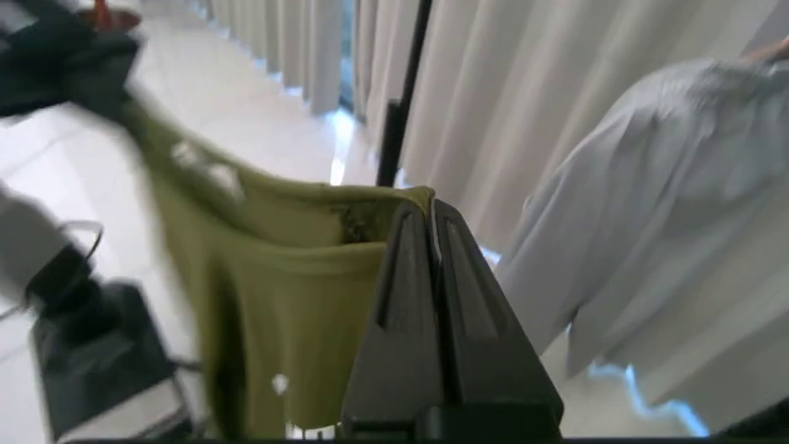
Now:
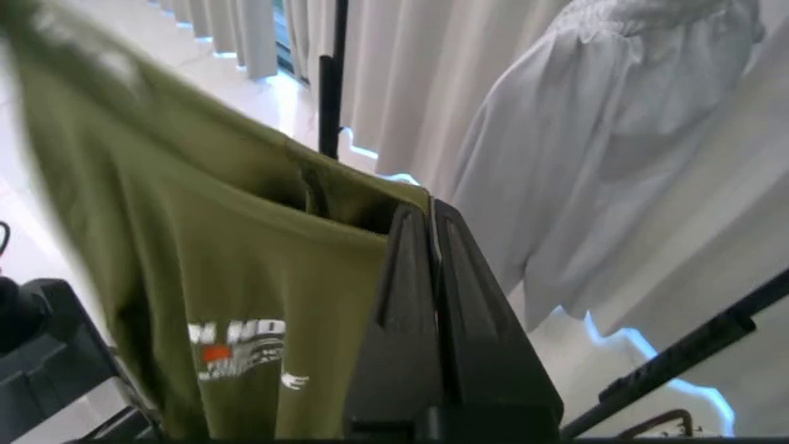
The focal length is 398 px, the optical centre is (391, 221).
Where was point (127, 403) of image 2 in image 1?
[178, 409]
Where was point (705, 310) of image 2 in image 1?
[770, 394]
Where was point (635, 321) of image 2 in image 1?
[686, 395]
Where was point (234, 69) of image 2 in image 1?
[299, 105]
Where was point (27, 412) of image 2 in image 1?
[94, 402]
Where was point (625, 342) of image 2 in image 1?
[674, 418]
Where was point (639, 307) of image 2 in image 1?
[692, 380]
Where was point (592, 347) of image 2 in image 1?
[636, 418]
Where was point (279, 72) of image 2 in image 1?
[339, 109]
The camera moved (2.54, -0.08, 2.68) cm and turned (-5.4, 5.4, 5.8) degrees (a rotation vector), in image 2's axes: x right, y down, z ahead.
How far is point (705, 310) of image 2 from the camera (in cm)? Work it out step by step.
In image 1: (770, 394)
Lens distortion: too large to triangulate
Depth by eye: about 102.8 cm
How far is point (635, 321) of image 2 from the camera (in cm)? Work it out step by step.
In image 1: (686, 395)
Lens distortion: small
Corrected for the turn = (686, 395) rotated by (5.4, -5.4, -5.8) degrees = (636, 317)
Shift in y = 317 - 321 = -4 px, too small to triangulate
Depth by eye: about 117.5 cm
